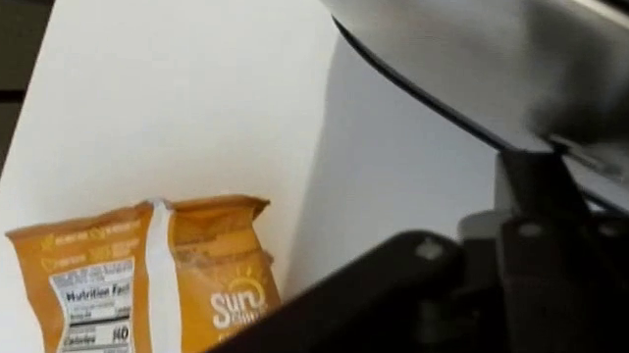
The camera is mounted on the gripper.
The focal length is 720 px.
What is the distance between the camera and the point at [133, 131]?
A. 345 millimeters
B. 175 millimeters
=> A.
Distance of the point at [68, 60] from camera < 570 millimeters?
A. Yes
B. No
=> A.
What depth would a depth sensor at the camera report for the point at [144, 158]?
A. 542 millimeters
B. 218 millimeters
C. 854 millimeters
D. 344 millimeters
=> D.
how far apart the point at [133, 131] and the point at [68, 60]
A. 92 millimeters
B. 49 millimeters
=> B.
